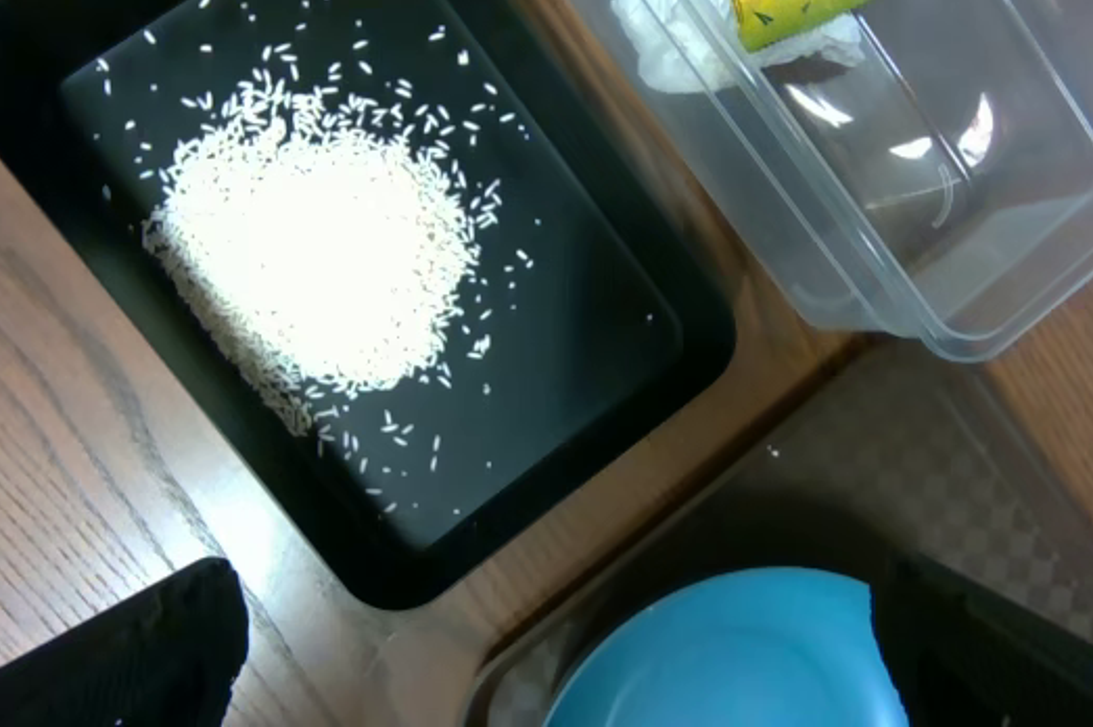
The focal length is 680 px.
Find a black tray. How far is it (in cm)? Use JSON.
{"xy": [617, 337], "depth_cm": 30.9}
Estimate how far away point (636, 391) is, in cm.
31.0
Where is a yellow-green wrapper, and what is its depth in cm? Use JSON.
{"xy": [784, 5], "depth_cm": 27.8}
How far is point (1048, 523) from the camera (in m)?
0.339
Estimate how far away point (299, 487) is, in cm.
28.3
